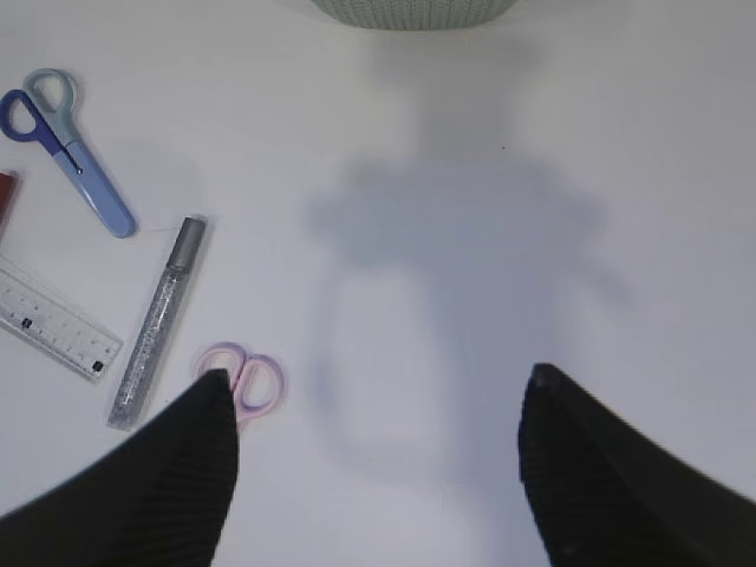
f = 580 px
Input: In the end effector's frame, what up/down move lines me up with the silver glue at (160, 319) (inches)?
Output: Move 3.9in down.
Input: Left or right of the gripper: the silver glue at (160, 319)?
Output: That's left.
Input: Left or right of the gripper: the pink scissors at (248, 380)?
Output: That's left.
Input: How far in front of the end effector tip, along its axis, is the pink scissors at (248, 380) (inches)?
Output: Still 7.4in.
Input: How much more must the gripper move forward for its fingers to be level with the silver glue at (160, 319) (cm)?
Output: About 20.2cm along the axis.
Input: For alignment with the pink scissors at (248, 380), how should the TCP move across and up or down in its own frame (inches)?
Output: It's 2.8in left and 5.3in down.
